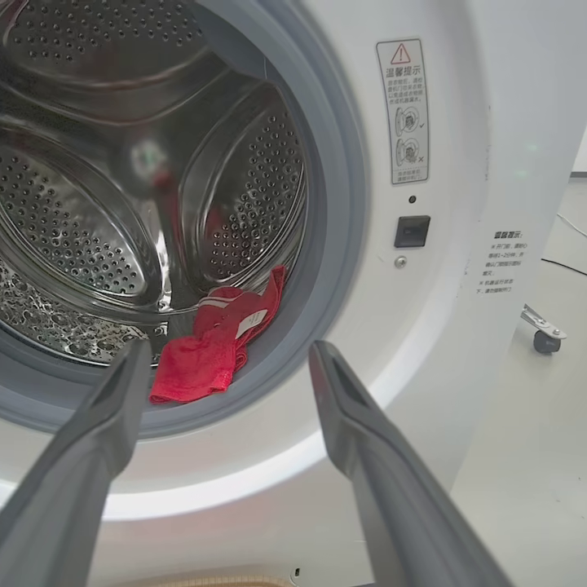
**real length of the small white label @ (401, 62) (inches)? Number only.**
3.1

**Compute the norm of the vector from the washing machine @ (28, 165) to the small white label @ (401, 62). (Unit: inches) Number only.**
19.3

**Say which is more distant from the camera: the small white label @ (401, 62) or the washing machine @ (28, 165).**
washing machine

